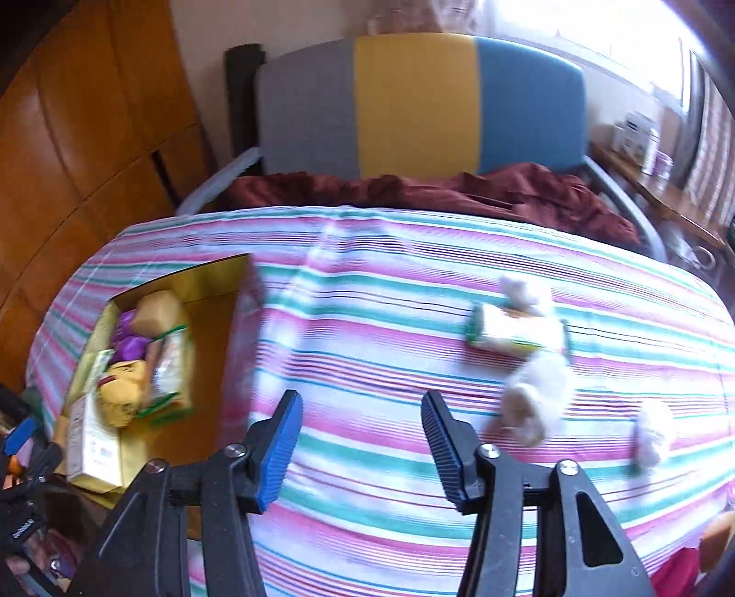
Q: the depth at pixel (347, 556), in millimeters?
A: Approximately 146 mm
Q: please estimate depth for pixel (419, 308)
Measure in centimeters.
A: Approximately 27.9 cm
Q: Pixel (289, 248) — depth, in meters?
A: Approximately 0.366 m
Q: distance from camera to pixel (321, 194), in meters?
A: Approximately 0.475 m
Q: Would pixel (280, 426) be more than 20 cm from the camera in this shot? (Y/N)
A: N
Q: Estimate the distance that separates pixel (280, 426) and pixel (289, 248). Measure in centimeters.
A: Approximately 31.7 cm
